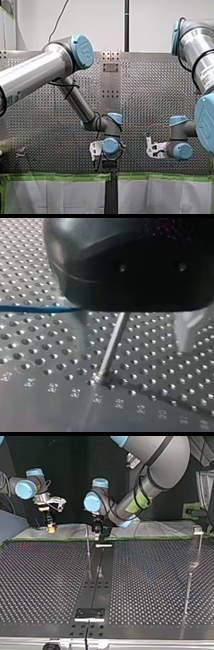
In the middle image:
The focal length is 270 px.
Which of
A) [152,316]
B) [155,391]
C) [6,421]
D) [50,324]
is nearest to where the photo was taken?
[6,421]

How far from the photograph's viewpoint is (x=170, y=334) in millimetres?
330

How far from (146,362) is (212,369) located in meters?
0.08

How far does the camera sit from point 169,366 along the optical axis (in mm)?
286

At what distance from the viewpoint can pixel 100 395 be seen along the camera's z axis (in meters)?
0.24

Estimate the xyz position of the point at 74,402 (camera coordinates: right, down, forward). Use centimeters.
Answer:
(-2.7, 6.5, 22.7)

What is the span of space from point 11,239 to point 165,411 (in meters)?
0.33

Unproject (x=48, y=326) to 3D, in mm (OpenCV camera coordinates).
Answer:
(-63, 1, 292)

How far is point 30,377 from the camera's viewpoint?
23.6 centimetres

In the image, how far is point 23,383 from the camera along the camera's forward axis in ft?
0.75

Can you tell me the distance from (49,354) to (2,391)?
0.184 ft

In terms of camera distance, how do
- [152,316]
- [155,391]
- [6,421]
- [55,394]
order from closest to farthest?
1. [6,421]
2. [55,394]
3. [155,391]
4. [152,316]

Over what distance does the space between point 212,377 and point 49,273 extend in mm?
242

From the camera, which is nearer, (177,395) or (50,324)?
(177,395)

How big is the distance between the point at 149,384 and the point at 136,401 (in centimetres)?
2.6

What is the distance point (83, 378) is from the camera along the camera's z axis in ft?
0.81

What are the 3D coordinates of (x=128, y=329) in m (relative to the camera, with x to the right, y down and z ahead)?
(0.026, 0.005, 0.320)

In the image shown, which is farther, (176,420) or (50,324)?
(50,324)

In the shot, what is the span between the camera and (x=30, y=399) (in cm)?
21.9

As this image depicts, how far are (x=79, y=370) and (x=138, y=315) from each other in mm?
123

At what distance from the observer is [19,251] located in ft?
1.30

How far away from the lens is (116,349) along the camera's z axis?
0.746ft

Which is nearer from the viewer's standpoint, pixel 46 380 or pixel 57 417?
pixel 57 417
